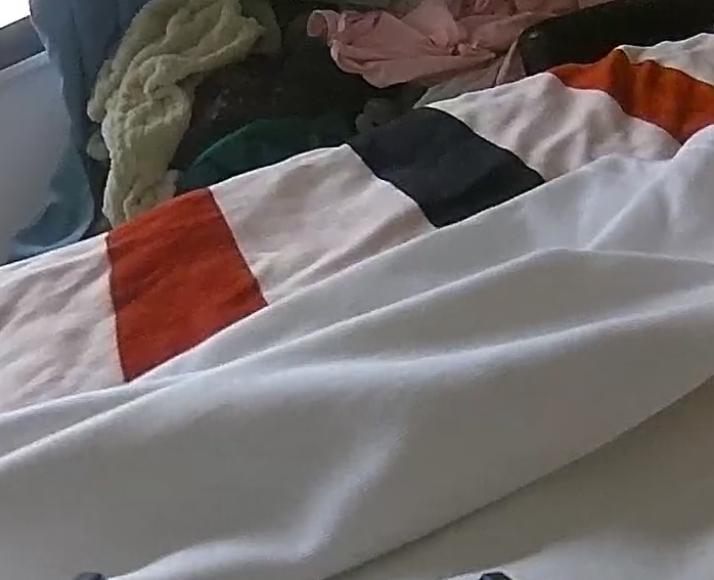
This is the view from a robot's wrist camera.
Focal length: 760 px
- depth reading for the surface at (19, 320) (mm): 536
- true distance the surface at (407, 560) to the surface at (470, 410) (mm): 49
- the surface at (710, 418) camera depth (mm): 232
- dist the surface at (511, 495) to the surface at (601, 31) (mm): 1093
